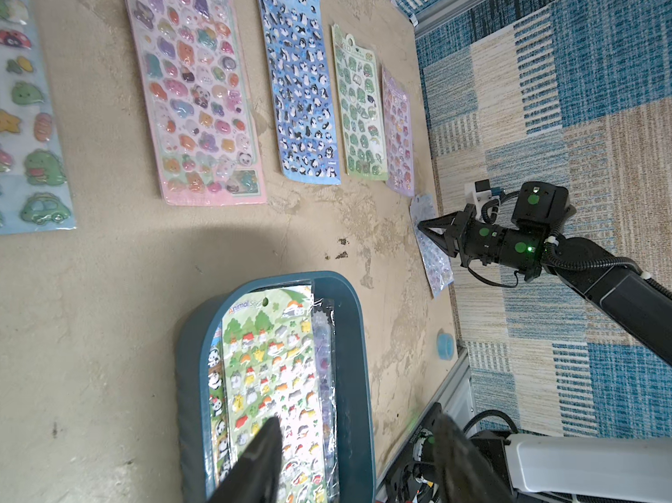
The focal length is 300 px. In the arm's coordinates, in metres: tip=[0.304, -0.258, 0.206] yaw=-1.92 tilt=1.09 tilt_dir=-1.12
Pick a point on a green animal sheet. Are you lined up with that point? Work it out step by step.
Green animal sheet: pixel (270, 368)
Where the gripper would land, going straight down: (139, 374)
Gap right in the image ≈ 0.095 m
Gap up in the image ≈ -0.003 m
Image right, in the arm's axes = (cos(yaw), sin(yaw)) = (cos(-1.92), sin(-1.92)) = (-0.342, -0.940)
Image up, in the arm's axes = (-sin(yaw), cos(yaw)) = (0.940, -0.342)
Move = gap right × image right + gap up × image up = 0.095 × (-0.342, -0.940) + (-0.003) × (0.940, -0.342) = (-0.035, -0.088) m
Target = tip + move = (0.304, -0.258) + (-0.035, -0.088) = (0.269, -0.346) m
Length of the move = √((-0.035)² + (-0.088)²) = 0.095 m
Lined up (within 0.02 m)? 0.095 ≥ 0.02, so no
